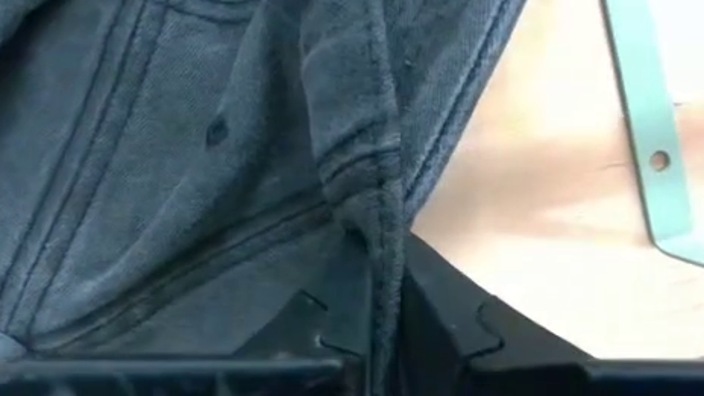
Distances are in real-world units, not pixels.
* **the point at column 187, row 0 to the point at column 597, row 5 dist:** 0.13m
* **camera range to the point at column 597, row 5:** 0.16m
* **farther of the point at column 683, row 113 and the point at column 217, row 66:** The point at column 683, row 113
* **the point at column 562, row 185 camera range:** 0.16m
* **depth at the point at column 334, row 316:** 0.07m
* **depth of the point at column 187, row 0:** 0.13m
* **the point at column 106, row 26 z-depth:** 0.13m
* **the point at column 683, row 113 / the point at column 217, row 66 distance:** 0.15m
